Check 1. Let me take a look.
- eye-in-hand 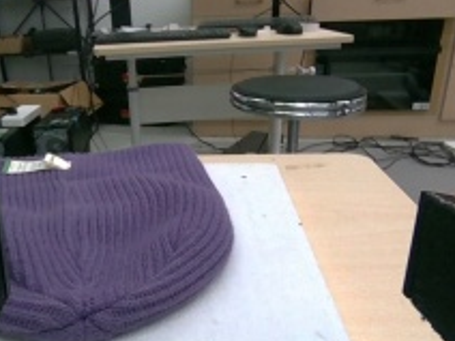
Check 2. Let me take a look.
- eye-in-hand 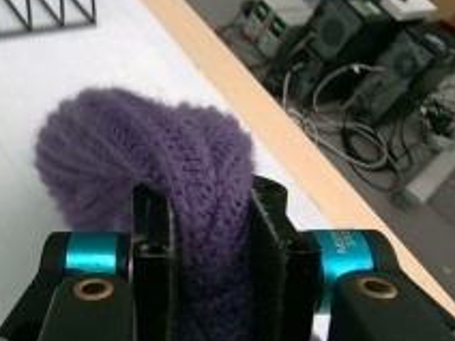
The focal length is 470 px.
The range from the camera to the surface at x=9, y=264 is 246 millimeters.
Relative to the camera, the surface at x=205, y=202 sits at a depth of 96 millimeters.
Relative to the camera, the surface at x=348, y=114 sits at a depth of 1776 millimeters.
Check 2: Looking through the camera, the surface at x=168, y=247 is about 79 millimeters away.
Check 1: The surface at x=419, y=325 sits 268 millimeters from the camera.
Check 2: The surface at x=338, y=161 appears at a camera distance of 1599 millimeters.
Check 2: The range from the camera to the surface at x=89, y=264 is 78 millimeters.
